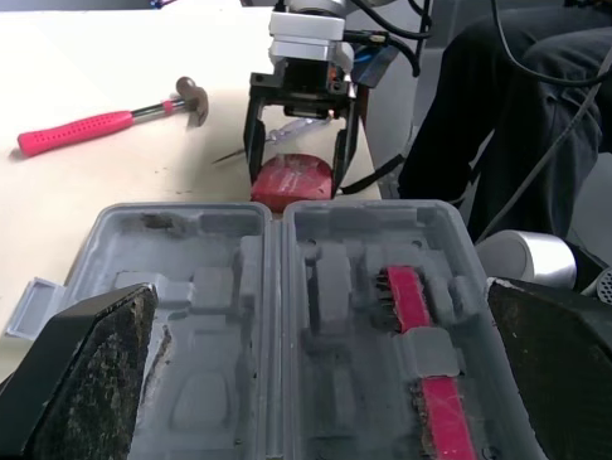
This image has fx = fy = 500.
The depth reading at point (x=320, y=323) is 273 mm.
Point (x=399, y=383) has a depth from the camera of 253 mm.
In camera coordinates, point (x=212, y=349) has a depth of 261 mm.
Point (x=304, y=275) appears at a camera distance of 297 mm.
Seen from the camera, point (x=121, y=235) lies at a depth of 327 mm.
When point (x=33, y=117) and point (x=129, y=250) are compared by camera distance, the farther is point (x=33, y=117).
